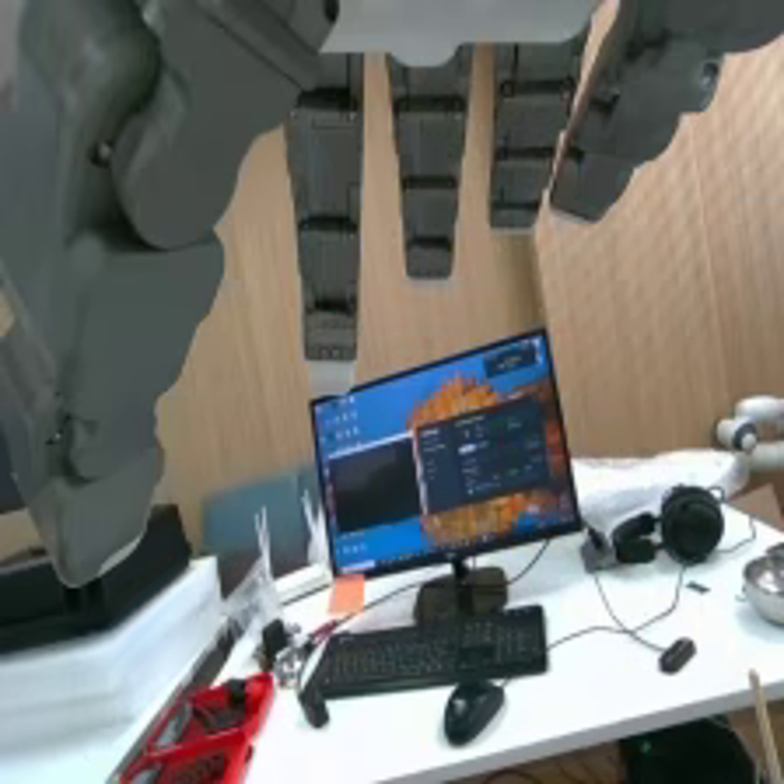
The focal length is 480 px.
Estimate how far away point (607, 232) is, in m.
2.488
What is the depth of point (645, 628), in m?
0.807
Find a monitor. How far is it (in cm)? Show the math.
Position in the image: (456, 460)
Edge pixels: (323, 481), (563, 433)
Size in pixels = sqrt((563 - 323)^2 + (481 - 433)^2) = 245 px
Physical size: about 54.1 cm
Distance from the camera = focal length * physical size / size in pixels = 480 * 54.1 / 245 = 106.0 cm
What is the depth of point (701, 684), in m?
0.665
